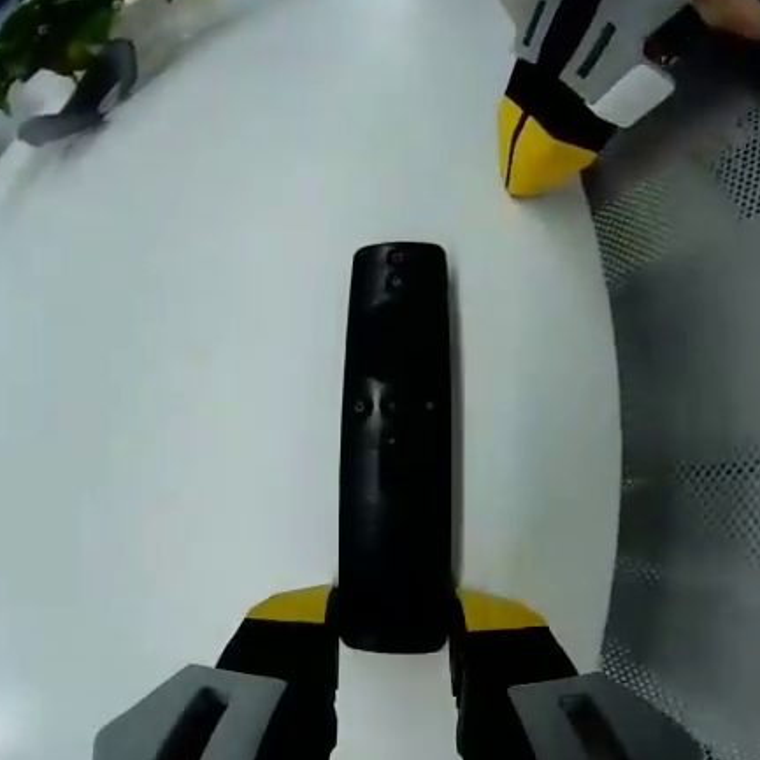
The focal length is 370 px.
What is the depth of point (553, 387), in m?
0.133
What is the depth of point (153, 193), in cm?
16.9
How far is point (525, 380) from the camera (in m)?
0.134
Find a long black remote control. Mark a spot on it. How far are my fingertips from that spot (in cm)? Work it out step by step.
Where the fingertips would meet: pixel (392, 547), depth: about 12.4 cm
Long black remote control: pixel (394, 602), depth: about 9.8 cm
Forward = object depth - fingertip depth = 9.8 - 12.4 = -2.6 cm
Right of the fingertips: about 0.1 cm
Down from the fingertips: about 0.8 cm
Total distance = sqrt(forward^2 + right^2 + down^2) = sqrt((-2.6)^2 + 0.1^2 + 0.8^2) = 2.7 cm
